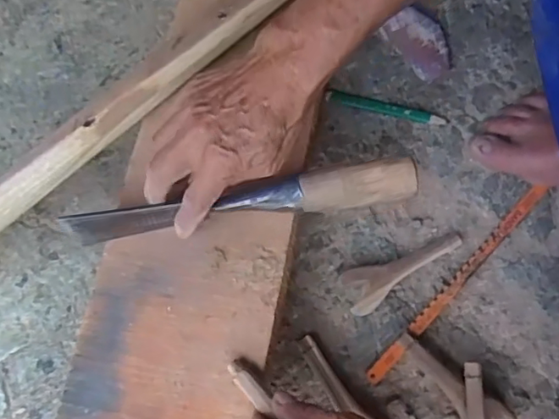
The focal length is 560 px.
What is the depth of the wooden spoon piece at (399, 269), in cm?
51.3
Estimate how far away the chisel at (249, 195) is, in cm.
45.1
